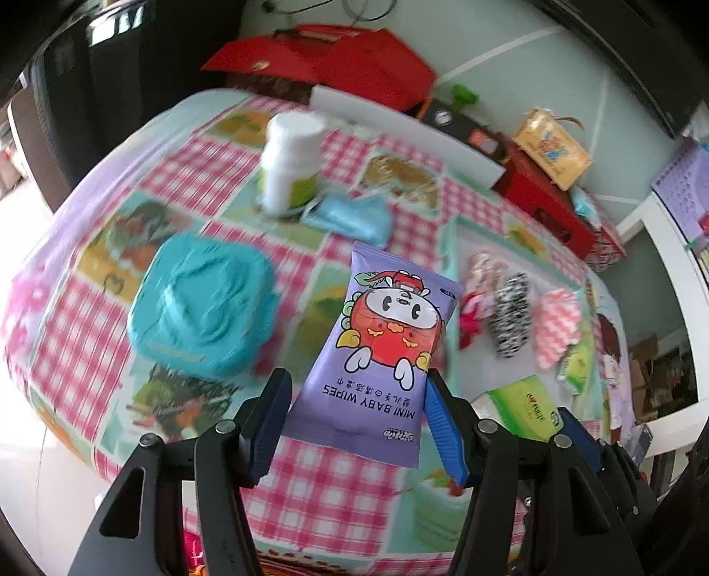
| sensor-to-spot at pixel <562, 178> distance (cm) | 48.4 |
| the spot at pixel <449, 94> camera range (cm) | 55.4 |
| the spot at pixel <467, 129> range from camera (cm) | 40.5 |
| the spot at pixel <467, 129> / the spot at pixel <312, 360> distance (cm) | 49.0 |
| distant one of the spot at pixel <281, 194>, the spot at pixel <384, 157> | spot at pixel <384, 157> |
